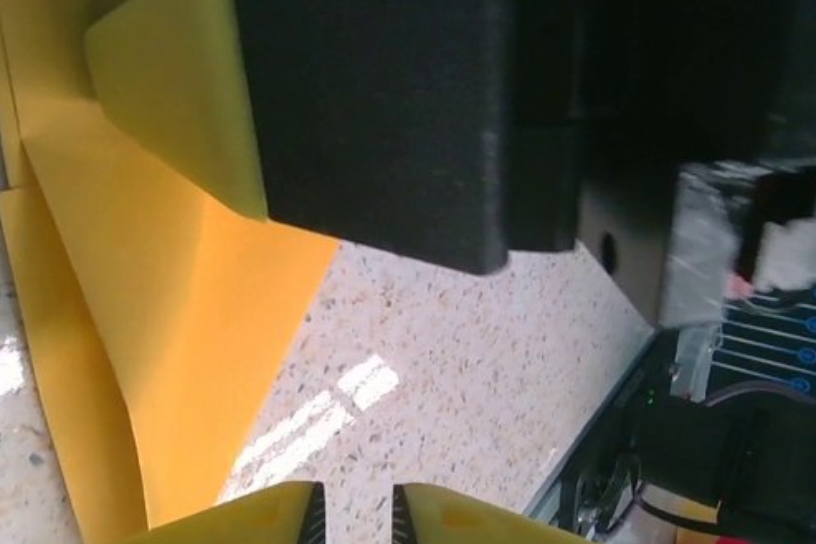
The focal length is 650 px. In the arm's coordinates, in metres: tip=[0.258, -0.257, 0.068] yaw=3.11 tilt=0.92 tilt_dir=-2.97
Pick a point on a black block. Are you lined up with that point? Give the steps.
Black block: pixel (384, 63)
Spot straight below the gripper: (131, 392)
Gap right in the picture ≈ 0.004 m
Gap up in the picture ≈ 0.061 m
Picture right, in the arm's axes = (cos(yaw), sin(yaw)) = (cos(3.11), sin(3.11)) = (-1.000, 0.032)
Picture up, in the arm's axes = (-sin(yaw), cos(yaw)) = (-0.032, -1.000)
Move = gap right · picture right + gap up · picture up = 0.004 · (-1.000, 0.032) + 0.061 · (-0.032, -1.000) = (-0.006, -0.061) m
Goal = tip + move = (0.258, -0.257) + (-0.006, -0.061) = (0.252, -0.318) m
Distance to move = √((-0.006)² + (-0.061)²) = 0.061 m
Lined up (within 0.02 m)? 0.061 ≥ 0.02, so no
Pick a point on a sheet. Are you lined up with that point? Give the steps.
Sheet: pixel (170, 310)
Spot straight below the gripper: (131, 392)
Gap right in the picture ≈ 0.011 m
Gap up in the picture ≈ 0.014 m
Picture right, in the arm's axes = (cos(yaw), sin(yaw)) = (cos(3.11), sin(3.11)) = (-1.000, 0.032)
Picture up, in the arm's axes = (-sin(yaw), cos(yaw)) = (-0.032, -1.000)
Move = gap right · picture right + gap up · picture up = 0.011 · (-1.000, 0.032) + 0.014 · (-0.032, -1.000) = (-0.011, -0.014) m
Goal = tip + move = (0.258, -0.257) + (-0.011, -0.014) = (0.247, -0.271) m
Distance to move = √((-0.011)² + (-0.014)²) = 0.018 m
Lined up (within 0.02 m)? 0.018 < 0.02, so yes
